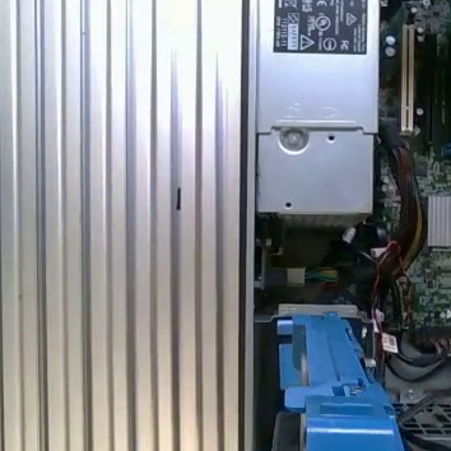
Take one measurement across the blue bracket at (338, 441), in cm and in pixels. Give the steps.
True size ≈ 2.1 cm
Endpoints: (303, 448), (397, 431)
Size in the image = √((397 − 303)² + (448 − 431)²) = 96 px
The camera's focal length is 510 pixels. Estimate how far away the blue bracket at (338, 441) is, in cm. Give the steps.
Depth = focal length × true size ÷ size in the image = 510 × 2.1 ÷ 96 = 11.2 cm
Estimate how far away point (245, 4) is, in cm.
27.8
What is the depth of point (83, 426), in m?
0.466
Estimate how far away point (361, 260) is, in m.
0.377
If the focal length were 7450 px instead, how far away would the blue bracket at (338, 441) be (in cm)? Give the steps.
Depth = focal length × true size ÷ size in the image = 7450 × 2.1 ÷ 96 = 163.0 cm
